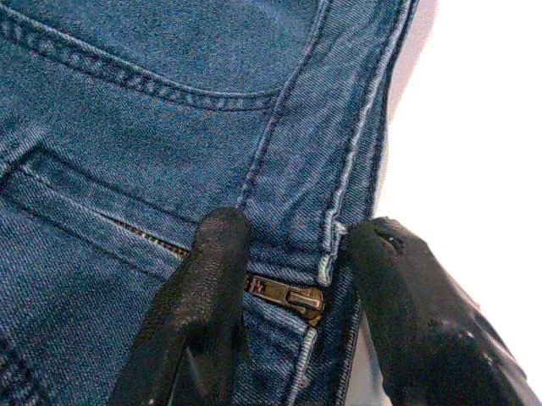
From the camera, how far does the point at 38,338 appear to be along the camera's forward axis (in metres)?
0.09

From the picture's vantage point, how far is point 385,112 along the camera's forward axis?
132 mm

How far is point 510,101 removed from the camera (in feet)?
0.43

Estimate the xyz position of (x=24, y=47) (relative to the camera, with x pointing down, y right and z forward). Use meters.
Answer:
(-0.058, -0.090, 0.120)

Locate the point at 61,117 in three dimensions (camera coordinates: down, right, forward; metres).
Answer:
(-0.032, -0.074, 0.116)

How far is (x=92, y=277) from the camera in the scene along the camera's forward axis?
9.9 centimetres

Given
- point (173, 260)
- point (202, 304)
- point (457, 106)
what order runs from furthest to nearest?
1. point (457, 106)
2. point (173, 260)
3. point (202, 304)

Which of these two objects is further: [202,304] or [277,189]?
[277,189]

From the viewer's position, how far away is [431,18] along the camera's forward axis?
14.5 centimetres

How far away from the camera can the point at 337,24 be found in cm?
13.3

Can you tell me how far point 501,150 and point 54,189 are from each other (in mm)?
154

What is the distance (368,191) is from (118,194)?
0.08 m

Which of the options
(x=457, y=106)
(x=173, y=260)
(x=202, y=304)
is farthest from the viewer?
(x=457, y=106)

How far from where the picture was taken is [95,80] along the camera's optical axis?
121 millimetres

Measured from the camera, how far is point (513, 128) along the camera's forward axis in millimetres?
126

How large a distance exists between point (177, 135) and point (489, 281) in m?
0.11

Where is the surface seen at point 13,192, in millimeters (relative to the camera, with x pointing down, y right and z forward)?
(-5, -82, 106)

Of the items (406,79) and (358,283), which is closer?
(358,283)

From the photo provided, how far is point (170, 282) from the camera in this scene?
68 millimetres

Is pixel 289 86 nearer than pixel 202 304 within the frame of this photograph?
No

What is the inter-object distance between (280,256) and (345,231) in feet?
0.07

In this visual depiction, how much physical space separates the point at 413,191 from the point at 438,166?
0.049ft

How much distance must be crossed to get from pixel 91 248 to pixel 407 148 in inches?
4.34
